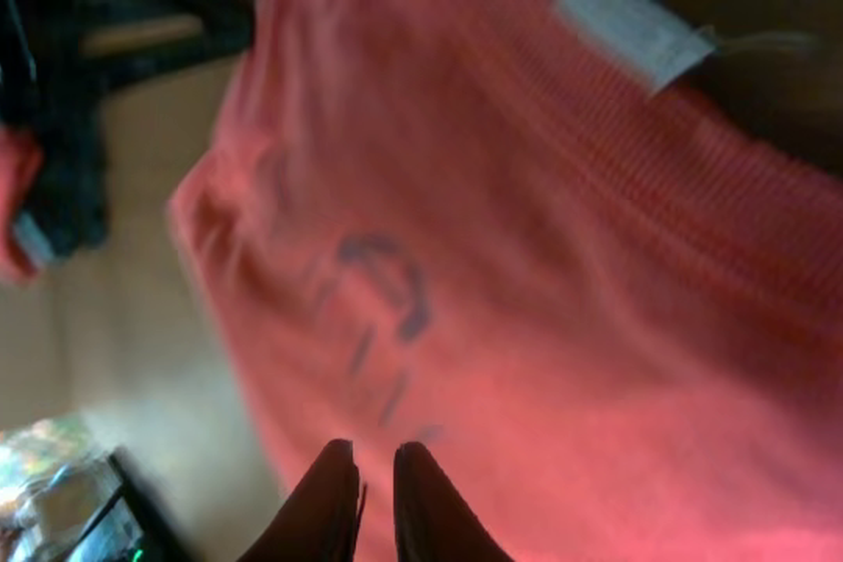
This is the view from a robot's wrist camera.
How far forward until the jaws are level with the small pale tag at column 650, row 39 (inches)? 2 in.
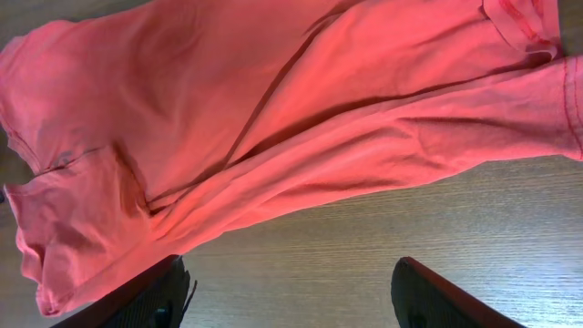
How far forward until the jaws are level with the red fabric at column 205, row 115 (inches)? 10 in.
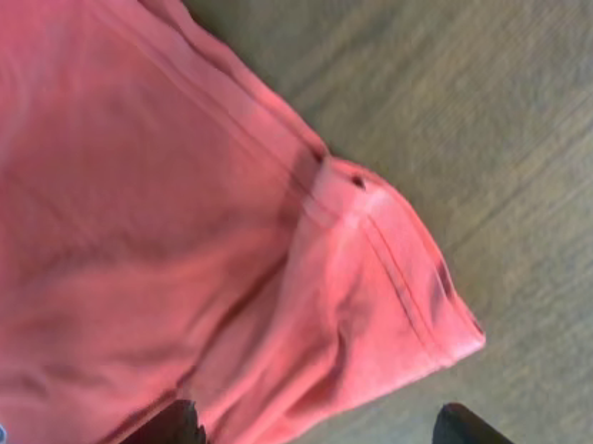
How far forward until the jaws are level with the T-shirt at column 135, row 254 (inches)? 6 in.
